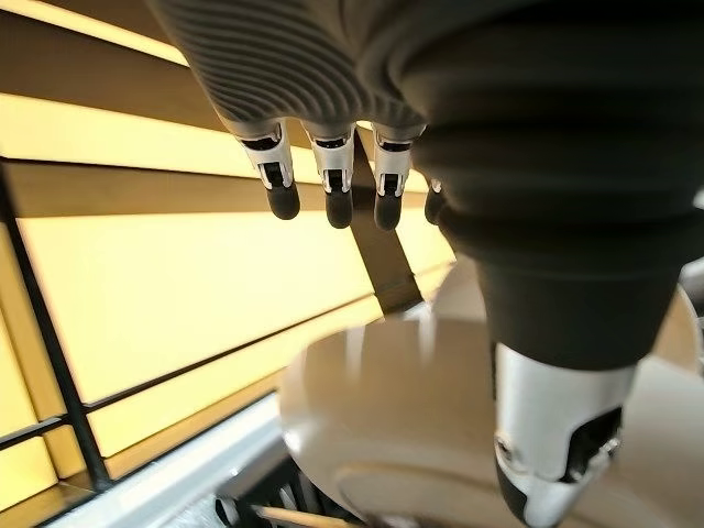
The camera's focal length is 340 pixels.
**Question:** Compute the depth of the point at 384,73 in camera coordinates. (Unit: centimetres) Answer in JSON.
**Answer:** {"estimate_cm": 6.0}

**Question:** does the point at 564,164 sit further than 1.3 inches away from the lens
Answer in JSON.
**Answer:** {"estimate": true}

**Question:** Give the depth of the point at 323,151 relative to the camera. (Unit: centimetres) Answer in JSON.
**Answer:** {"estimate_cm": 14.9}

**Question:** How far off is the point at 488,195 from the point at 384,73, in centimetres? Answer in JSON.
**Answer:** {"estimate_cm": 2.8}

